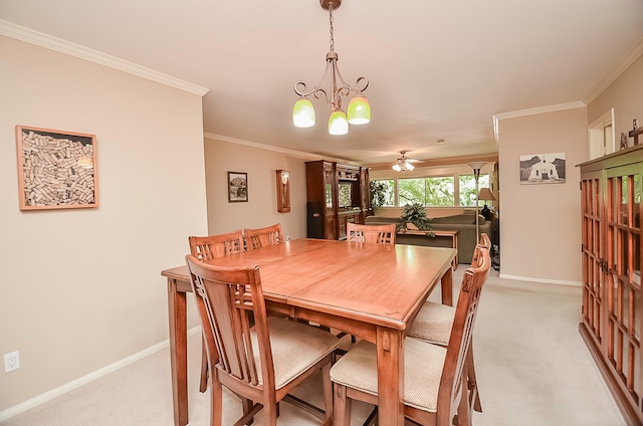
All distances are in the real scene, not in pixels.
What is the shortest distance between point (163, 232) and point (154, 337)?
86 cm

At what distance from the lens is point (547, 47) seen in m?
2.25

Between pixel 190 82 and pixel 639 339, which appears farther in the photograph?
pixel 190 82

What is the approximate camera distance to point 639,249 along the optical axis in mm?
1469

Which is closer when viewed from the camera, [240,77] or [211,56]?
[211,56]

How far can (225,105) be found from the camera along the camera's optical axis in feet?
11.4

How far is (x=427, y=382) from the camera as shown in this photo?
3.70 ft

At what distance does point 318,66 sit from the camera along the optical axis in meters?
2.48

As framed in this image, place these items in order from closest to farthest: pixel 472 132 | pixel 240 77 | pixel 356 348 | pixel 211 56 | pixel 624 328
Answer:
1. pixel 356 348
2. pixel 624 328
3. pixel 211 56
4. pixel 240 77
5. pixel 472 132

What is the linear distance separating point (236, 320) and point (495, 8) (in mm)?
2135

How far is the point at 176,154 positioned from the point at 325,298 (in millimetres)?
2176

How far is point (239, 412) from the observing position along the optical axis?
175 centimetres

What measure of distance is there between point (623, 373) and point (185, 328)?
243cm

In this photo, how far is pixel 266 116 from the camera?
3918 mm

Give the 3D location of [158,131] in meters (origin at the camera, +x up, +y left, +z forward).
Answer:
(0.69, 1.37, 2.56)

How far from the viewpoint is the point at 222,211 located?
518 centimetres

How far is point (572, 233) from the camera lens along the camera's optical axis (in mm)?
3807

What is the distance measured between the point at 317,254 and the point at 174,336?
957 mm

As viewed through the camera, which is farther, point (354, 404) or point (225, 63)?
point (225, 63)

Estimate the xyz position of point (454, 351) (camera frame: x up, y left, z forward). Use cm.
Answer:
(-46, -44, 101)

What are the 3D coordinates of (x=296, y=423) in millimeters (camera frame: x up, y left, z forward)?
(-1136, 133, 1648)

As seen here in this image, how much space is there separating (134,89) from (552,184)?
15.4ft

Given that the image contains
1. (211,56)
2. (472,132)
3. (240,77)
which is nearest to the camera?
(211,56)
